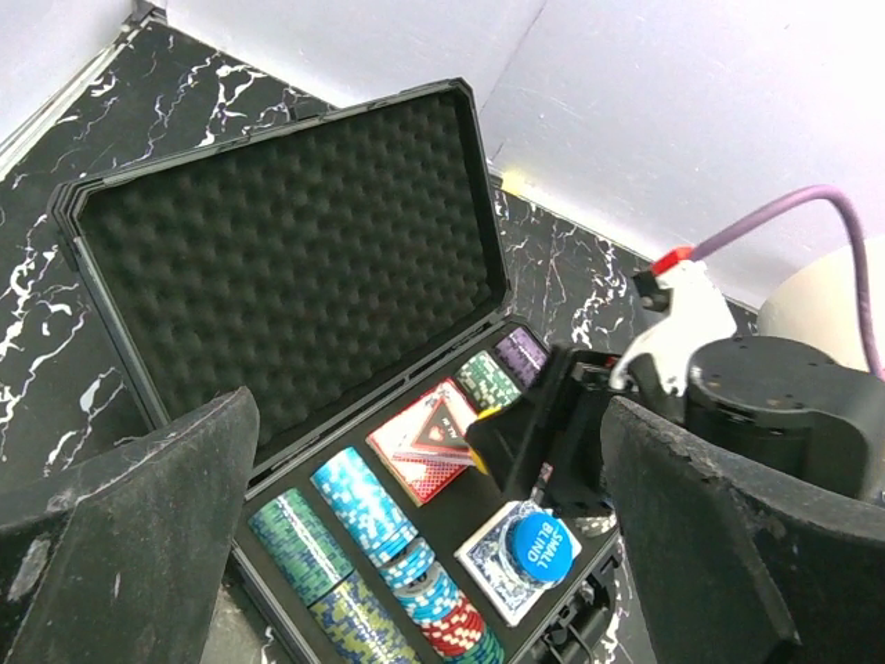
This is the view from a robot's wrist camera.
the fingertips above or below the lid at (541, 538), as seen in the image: above
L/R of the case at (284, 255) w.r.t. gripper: left
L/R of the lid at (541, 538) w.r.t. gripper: right
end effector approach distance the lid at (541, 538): 8.7cm
